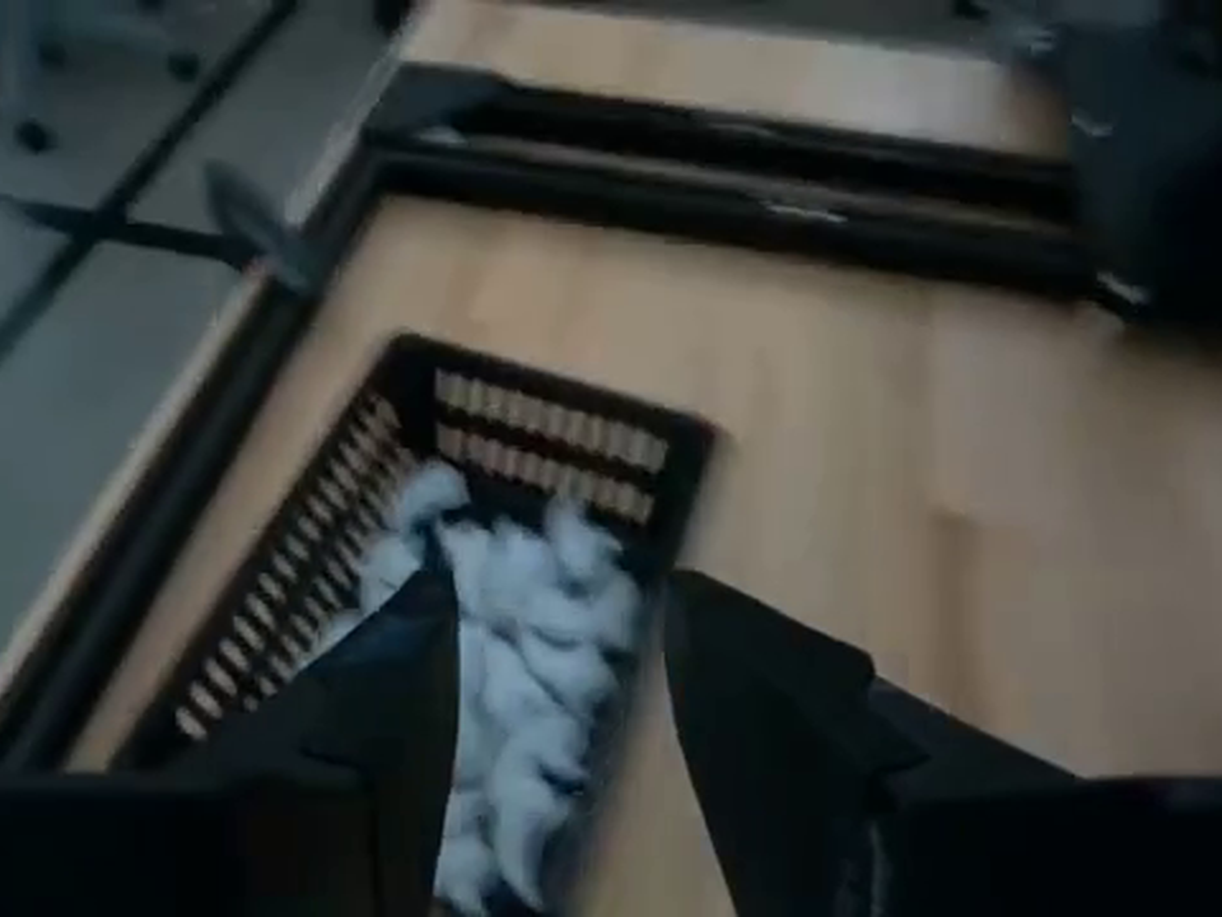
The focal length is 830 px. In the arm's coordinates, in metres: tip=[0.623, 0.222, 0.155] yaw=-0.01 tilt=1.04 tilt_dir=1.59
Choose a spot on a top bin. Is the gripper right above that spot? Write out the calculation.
Top bin: at (553, 431)
Going straight down, the gripper lands at: (570, 865)
Gap right in the image ~ 0.000 m
Gap up in the image ~ 0.126 m
Image right, in the arm's axes = (cos(yaw), sin(yaw)) = (cos(-0.01), sin(-0.01)) = (1.000, -0.010)
Image up, in the arm's axes = (-sin(yaw), cos(yaw)) = (0.010, 1.000)
Move = gap right * image right + gap up * image up = 0.000 * (1.000, -0.010) + 0.126 * (0.010, 1.000) = (0.001, 0.126) m
Goal = tip + move = (0.623, 0.222) + (0.001, 0.126) = (0.624, 0.348) m
Distance to move = sqrt(0.001**2 + 0.126**2) = 0.126 m
Lined up (within 0.02 m)? 0.126 >= 0.02, so no
